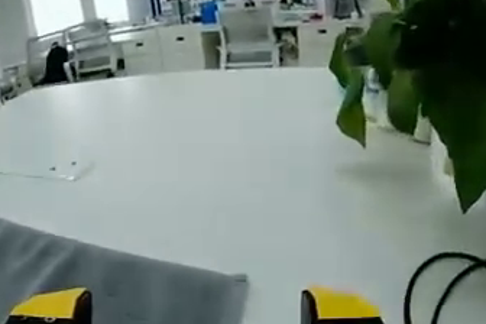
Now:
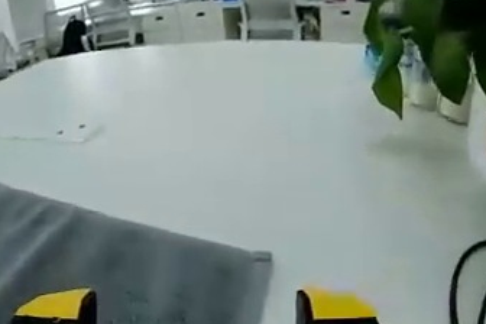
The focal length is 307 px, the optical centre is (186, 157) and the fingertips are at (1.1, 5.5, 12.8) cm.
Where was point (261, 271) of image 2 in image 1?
[237, 293]
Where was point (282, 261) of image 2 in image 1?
[257, 283]
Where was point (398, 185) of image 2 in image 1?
[362, 207]
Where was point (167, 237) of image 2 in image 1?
[157, 265]
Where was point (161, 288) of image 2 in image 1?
[154, 310]
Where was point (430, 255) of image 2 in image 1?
[389, 270]
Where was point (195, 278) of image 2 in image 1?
[183, 300]
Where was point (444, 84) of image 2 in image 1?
[397, 118]
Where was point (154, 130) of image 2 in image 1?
[139, 166]
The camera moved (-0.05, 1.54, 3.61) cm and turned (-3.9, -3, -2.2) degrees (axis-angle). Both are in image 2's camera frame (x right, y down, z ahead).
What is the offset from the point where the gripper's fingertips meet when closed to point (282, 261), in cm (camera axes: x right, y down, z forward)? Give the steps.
Same point in image 1: (257, 283)
Lens distortion: too large to triangulate
Estimated depth: about 18.4 cm
Right of the camera: about 6.2 cm
Down from the camera: about 6.7 cm
Offset = (right, down, depth) - fingertips = (6.2, 6.7, 18.4) - (1.1, 5.5, 12.8) = (5.1, 1.2, 5.6) cm
Would closing now pinch that exact spot? no
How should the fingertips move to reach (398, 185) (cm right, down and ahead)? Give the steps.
Same point in image 1: (362, 207)
Lens distortion: too large to triangulate
Estimated depth: about 22.1 cm
Right of the camera: about 18.5 cm
Down from the camera: about 2.5 cm
Offset = (right, down, depth) - fingertips = (18.5, 2.5, 22.1) - (1.1, 5.5, 12.8) = (17.4, -3.0, 9.3) cm
Would closing now pinch that exact spot? no
